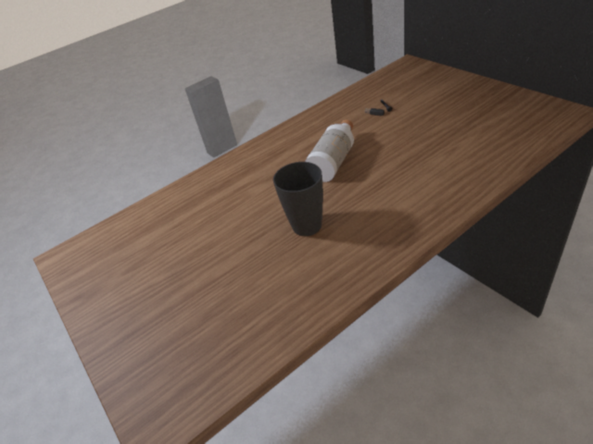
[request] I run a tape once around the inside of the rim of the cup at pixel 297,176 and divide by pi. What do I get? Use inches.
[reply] 3.3
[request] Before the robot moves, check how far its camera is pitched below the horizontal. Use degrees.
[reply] 42
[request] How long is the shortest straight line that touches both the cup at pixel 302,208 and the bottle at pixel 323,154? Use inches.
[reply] 3.9
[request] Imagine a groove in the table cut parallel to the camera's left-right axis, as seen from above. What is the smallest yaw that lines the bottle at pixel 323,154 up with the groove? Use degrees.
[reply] 65
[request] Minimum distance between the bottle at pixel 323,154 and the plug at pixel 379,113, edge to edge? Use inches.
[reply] 4.3
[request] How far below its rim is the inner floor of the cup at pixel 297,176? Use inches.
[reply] 4.7
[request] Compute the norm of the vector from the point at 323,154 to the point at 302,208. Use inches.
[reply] 7.5
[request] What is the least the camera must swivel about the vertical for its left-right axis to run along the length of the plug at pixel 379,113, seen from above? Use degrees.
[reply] 28
